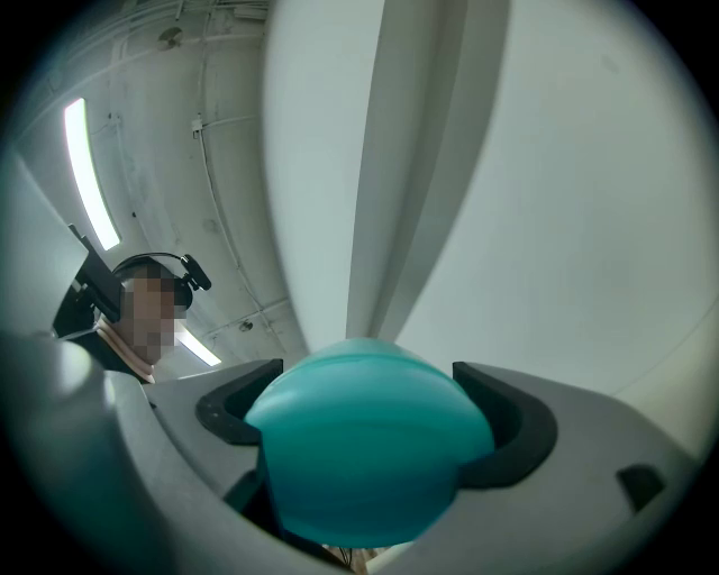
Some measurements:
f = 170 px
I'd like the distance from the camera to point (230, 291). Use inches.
Approximately 80.3 in.

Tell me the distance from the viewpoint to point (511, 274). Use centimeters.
Approximately 28.5 cm.

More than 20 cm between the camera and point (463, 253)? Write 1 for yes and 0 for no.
1

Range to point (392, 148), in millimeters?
Approximately 312 mm.

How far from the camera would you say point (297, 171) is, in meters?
Approximately 0.574 m.

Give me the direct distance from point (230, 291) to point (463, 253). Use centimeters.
Approximately 272.6 cm.

